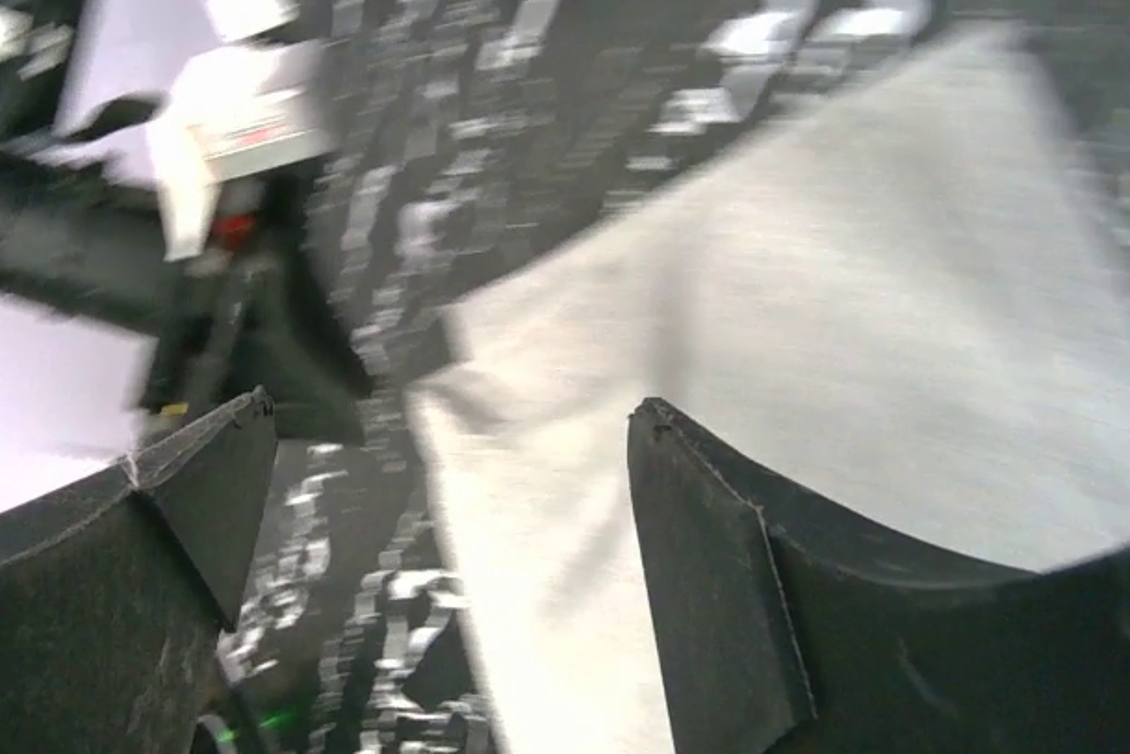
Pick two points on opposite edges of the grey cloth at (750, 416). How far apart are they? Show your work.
Actual size ≈ 30.2 cm
Endpoints: (445, 540), (1121, 266)
Size in the image = √((1121 - 445)² + (540 - 266)²) = 729 px
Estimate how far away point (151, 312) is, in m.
0.286
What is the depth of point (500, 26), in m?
0.403
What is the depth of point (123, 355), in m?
0.672
